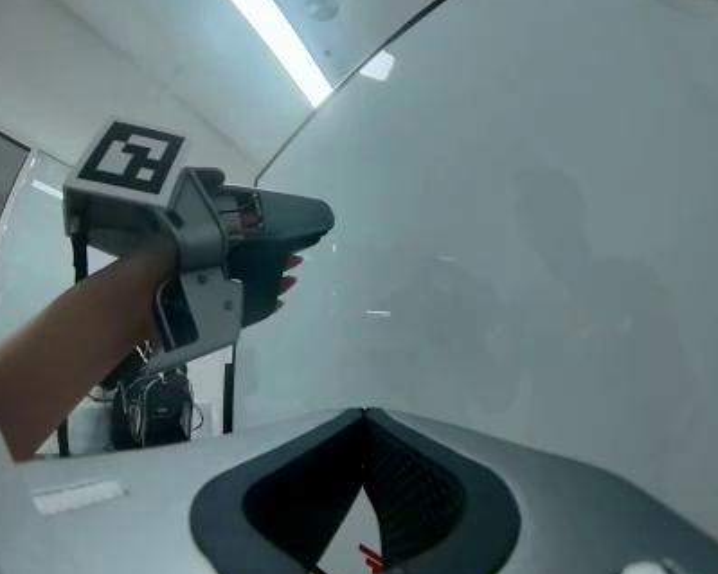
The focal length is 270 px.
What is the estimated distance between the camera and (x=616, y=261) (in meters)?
0.148

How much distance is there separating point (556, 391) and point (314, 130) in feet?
2.023

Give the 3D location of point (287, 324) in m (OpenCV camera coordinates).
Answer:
(-0.128, 0.068, 0.476)

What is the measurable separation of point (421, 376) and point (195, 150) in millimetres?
3062

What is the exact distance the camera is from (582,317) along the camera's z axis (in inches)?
6.39

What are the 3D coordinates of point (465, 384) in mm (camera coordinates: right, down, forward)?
(93, 86, 224)

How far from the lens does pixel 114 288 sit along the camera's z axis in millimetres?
129

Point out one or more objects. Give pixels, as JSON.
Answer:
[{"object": "whiteboard", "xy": [650, 180]}]

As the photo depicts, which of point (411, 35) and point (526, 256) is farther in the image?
point (411, 35)

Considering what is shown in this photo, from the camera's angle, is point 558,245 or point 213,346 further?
point 558,245

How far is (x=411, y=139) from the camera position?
1.042 ft

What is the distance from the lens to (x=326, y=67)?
182.0 centimetres

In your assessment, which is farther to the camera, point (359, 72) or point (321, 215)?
point (359, 72)

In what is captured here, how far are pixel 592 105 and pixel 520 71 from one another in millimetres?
93

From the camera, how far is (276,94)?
2.120 metres

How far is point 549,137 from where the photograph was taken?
0.624 ft

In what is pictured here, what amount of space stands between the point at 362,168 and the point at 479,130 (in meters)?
0.185

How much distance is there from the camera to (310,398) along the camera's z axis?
0.391 meters
